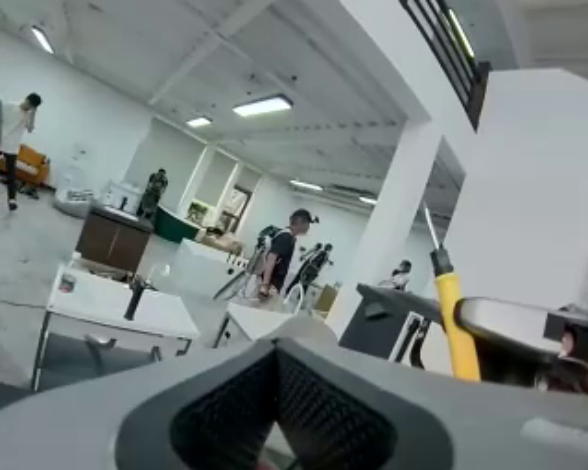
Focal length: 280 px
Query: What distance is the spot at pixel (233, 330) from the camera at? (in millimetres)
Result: 3081 millimetres.
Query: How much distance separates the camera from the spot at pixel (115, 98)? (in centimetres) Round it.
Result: 434 centimetres.
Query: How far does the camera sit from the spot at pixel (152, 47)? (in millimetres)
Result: 2813 millimetres.
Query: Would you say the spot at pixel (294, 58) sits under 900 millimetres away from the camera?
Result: No.
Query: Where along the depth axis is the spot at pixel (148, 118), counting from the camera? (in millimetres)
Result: 4754 millimetres.
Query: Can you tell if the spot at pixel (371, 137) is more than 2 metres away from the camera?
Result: Yes.
